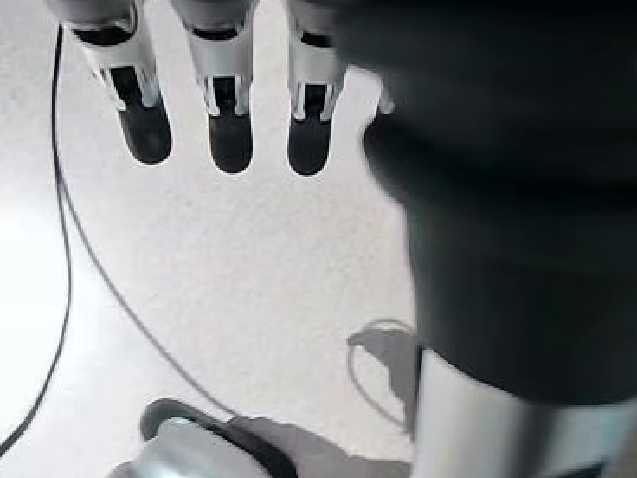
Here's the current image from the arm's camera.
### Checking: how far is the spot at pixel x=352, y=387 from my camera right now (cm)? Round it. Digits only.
64

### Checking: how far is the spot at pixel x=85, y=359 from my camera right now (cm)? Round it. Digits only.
56

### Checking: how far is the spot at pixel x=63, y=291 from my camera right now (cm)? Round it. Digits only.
58

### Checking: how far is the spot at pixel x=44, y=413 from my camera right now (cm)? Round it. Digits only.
54

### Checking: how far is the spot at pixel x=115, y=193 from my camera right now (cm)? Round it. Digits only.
63

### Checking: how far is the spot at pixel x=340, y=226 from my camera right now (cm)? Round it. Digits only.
69

